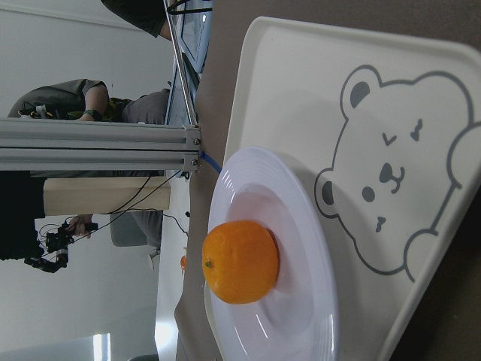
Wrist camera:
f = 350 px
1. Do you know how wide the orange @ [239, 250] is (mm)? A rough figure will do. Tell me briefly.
67 millimetres wide.
